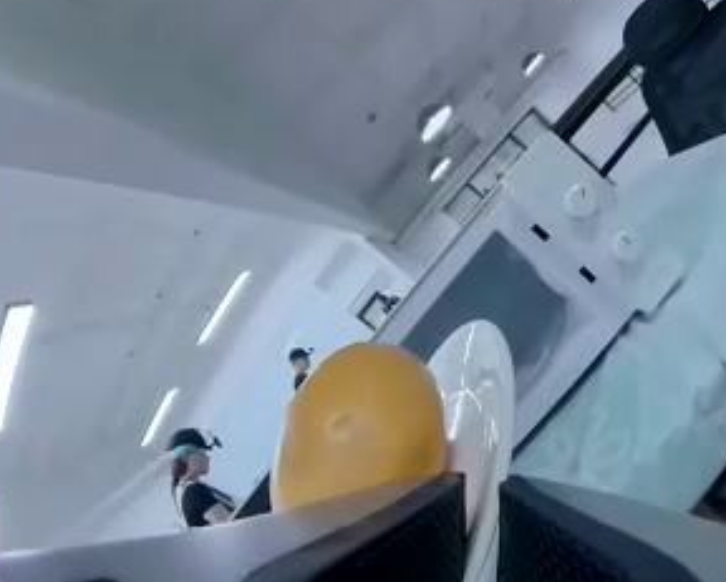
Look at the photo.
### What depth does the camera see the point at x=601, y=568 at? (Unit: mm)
about 52 mm

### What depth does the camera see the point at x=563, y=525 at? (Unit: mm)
about 67 mm

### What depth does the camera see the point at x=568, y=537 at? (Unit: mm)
about 64 mm

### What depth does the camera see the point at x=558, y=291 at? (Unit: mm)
about 441 mm

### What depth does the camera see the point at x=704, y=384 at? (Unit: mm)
about 251 mm

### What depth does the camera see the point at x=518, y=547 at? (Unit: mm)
about 85 mm

